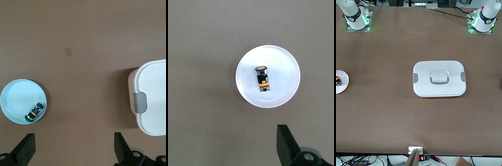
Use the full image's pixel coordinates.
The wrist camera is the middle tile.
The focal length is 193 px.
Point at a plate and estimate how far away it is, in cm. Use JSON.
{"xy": [286, 69], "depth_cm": 55.9}
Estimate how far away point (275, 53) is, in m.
0.554
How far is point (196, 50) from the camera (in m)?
0.566
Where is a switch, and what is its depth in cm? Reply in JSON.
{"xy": [262, 78], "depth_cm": 53.3}
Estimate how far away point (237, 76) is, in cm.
56.6
